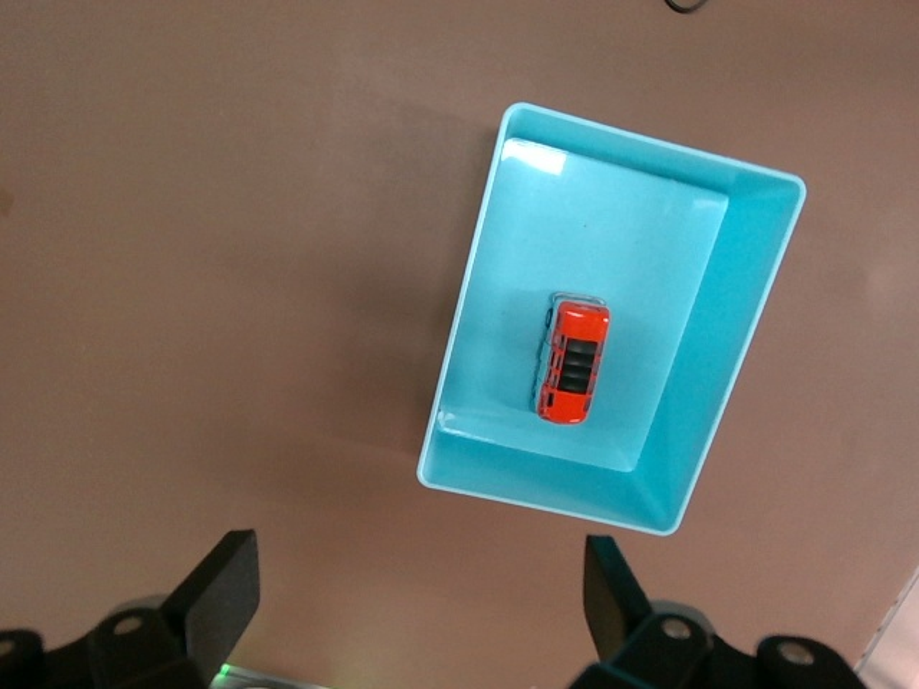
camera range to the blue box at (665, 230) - 21 in
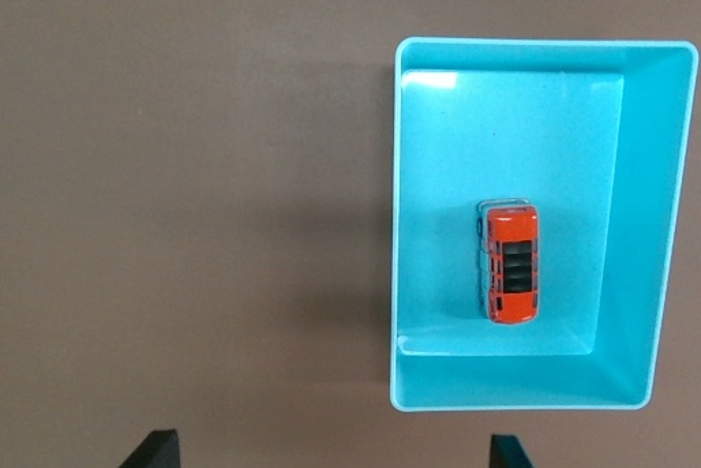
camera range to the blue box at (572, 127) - 21 in
